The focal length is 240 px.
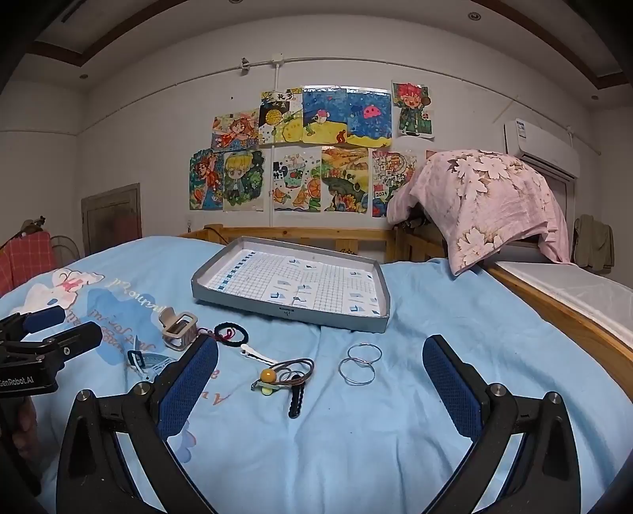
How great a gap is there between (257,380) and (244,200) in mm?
1246

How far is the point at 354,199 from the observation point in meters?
1.29

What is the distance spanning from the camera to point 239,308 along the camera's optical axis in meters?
0.41

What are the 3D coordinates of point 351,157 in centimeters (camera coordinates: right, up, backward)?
(17.8, 59.7, -122.4)

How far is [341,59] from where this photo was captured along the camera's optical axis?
1063 mm

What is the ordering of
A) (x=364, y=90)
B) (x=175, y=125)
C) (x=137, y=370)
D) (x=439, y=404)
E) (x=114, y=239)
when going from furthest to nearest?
(x=114, y=239) → (x=175, y=125) → (x=364, y=90) → (x=137, y=370) → (x=439, y=404)

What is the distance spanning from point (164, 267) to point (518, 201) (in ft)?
2.92

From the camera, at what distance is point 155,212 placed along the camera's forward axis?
1.38 m

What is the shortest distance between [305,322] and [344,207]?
100.7 centimetres

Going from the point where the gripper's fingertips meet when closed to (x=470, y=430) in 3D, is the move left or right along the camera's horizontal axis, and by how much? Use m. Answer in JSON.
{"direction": "right", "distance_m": 0.049}

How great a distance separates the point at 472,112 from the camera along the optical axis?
107.4 cm

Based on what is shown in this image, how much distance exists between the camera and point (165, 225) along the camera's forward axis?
139.5 cm

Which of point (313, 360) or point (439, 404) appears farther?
point (313, 360)

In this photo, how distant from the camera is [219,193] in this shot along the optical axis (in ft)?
4.33

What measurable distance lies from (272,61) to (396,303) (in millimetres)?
1514

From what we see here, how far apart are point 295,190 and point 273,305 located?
103.4 cm

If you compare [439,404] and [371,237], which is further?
[371,237]

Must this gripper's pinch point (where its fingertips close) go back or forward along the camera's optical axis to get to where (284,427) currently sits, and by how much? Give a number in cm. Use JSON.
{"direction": "forward", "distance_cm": 6.3}

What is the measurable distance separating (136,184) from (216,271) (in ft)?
4.99

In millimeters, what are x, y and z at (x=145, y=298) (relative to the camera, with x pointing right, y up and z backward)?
(-320, -58, -366)

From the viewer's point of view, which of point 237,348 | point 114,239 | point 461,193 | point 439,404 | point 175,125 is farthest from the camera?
point 114,239

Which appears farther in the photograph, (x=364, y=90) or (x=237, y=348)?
(x=364, y=90)

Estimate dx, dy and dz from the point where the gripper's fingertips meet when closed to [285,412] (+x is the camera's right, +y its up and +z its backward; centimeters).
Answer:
(-3.5, -11.0, -8.3)

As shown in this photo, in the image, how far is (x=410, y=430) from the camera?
177 mm

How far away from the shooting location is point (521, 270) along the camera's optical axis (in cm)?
43.2

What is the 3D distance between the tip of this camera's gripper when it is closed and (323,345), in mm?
219

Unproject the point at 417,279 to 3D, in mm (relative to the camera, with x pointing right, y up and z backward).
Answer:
(213, -28, -495)
